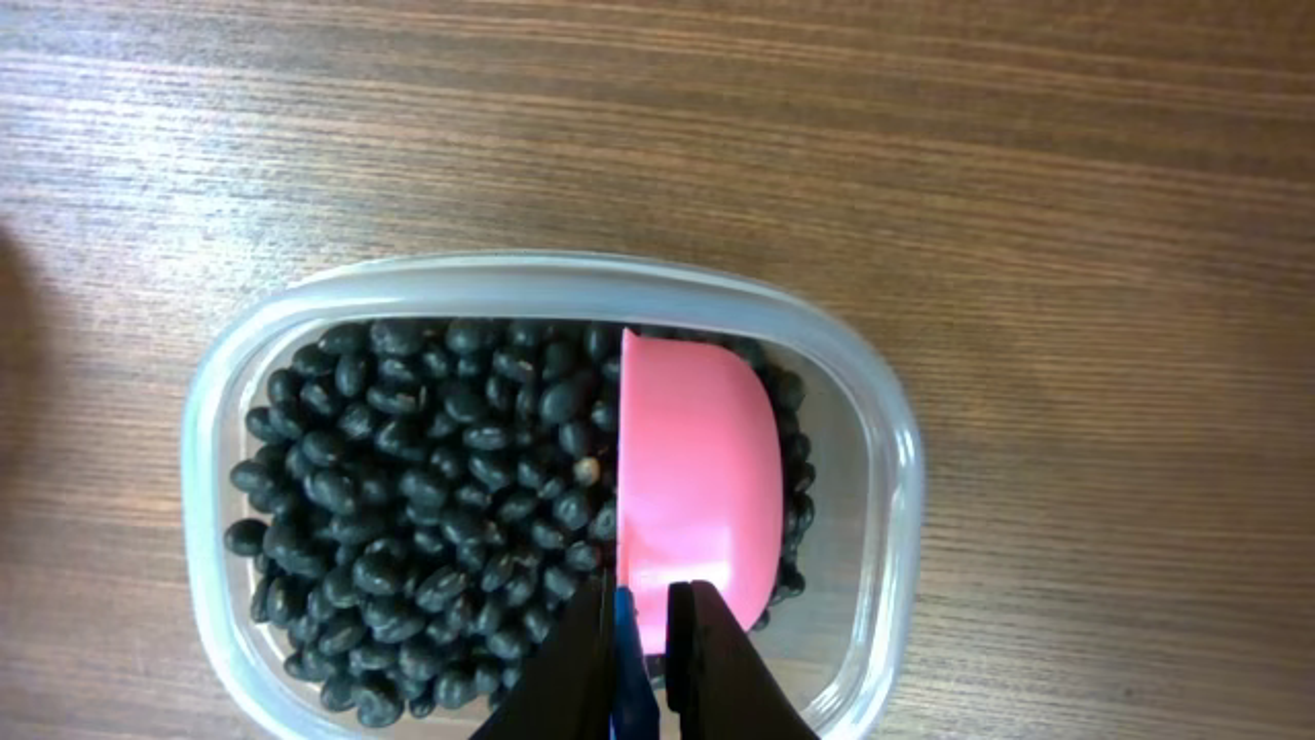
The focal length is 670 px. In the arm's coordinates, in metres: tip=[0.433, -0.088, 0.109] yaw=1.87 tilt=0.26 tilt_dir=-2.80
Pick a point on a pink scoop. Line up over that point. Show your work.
Pink scoop: pixel (701, 449)
Where the gripper would land: (653, 516)
Offset right in the picture ≈ 0.010 m
Offset up in the picture ≈ 0.012 m
Picture right, in the arm's axes = (cos(yaw), sin(yaw)) = (cos(1.87), sin(1.87)) = (-0.295, 0.956)
Picture up, in the arm's axes = (-sin(yaw), cos(yaw)) = (-0.956, -0.295)
Move = offset right × picture right + offset up × picture up = 0.010 × (-0.295, 0.956) + 0.012 × (-0.956, -0.295) = (-0.014, 0.006) m
New position = tip + move = (0.433, -0.088) + (-0.014, 0.006) = (0.419, -0.082) m
Length of the move = √((-0.014)² + 0.006²) = 0.015 m
Lined up to begin with (within 0.02 m)? 0.015 < 0.02, so yes
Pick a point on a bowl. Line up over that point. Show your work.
Bowl: pixel (833, 638)
Where the gripper would land: (653, 516)
Offset right in the picture ≈ 0.059 m
Offset up in the picture ≈ -0.076 m
Picture right, in the arm's axes = (cos(yaw), sin(yaw)) = (cos(1.87), sin(1.87)) = (-0.295, 0.956)
Picture up, in the arm's axes = (-sin(yaw), cos(yaw)) = (-0.956, -0.295)
Move = offset right × picture right + offset up × picture up = 0.059 × (-0.295, 0.956) + (-0.076) × (-0.956, -0.295) = (0.055, 0.079) m
New position = tip + move = (0.433, -0.088) + (0.055, 0.079) = (0.488, -0.009) m
Length of the move = √(0.055² + 0.079²) = 0.096 m
Lined up to begin with (within 0.02 m)? 0.096 ≥ 0.02, so no
